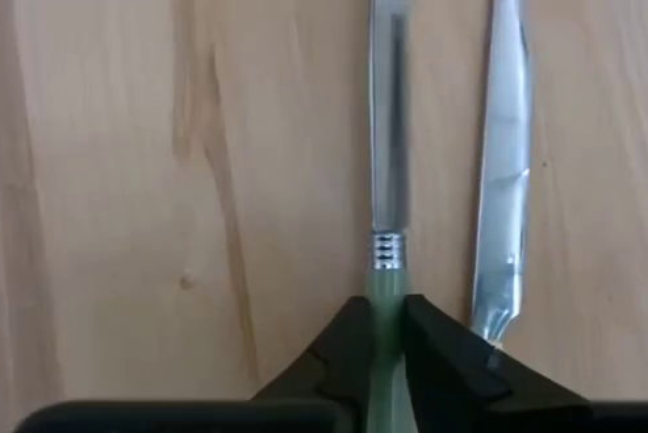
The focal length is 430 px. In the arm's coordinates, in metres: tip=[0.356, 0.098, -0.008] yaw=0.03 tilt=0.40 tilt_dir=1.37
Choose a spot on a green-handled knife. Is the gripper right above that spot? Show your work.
Green-handled knife: pixel (385, 198)
Where the gripper would land: (379, 308)
Error right in the picture ≈ 0.000 m
Error up in the picture ≈ 0.029 m
Picture right, in the arm's axes = (cos(yaw), sin(yaw)) = (cos(0.03), sin(0.03)) = (1.000, 0.030)
Picture up, in the arm's axes = (-sin(yaw), cos(yaw)) = (-0.030, 1.000)
Move = error right × picture right + error up × picture up = 0.000 × (1.000, 0.030) + 0.029 × (-0.030, 1.000) = (-0.001, 0.029) m
Goal = tip + move = (0.356, 0.098) + (-0.001, 0.029) = (0.355, 0.127) m
Length of the move = √((-0.001)² + 0.029²) = 0.029 m
Lined up (within 0.02 m)? 0.029 ≥ 0.02, so no
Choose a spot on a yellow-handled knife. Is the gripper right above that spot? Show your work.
Yellow-handled knife: pixel (502, 184)
Where the gripper would land: (379, 308)
Error right in the picture ≈ 0.032 m
Error up in the picture ≈ 0.033 m
Picture right, in the arm's axes = (cos(yaw), sin(yaw)) = (cos(0.03), sin(0.03)) = (1.000, 0.030)
Picture up, in the arm's axes = (-sin(yaw), cos(yaw)) = (-0.030, 1.000)
Move = error right × picture right + error up × picture up = 0.032 × (1.000, 0.030) + 0.033 × (-0.030, 1.000) = (0.031, 0.034) m
Goal = tip + move = (0.356, 0.098) + (0.031, 0.034) = (0.387, 0.132) m
Length of the move = √(0.031² + 0.034²) = 0.046 m
Lined up (within 0.02 m)? 0.046 ≥ 0.02, so no
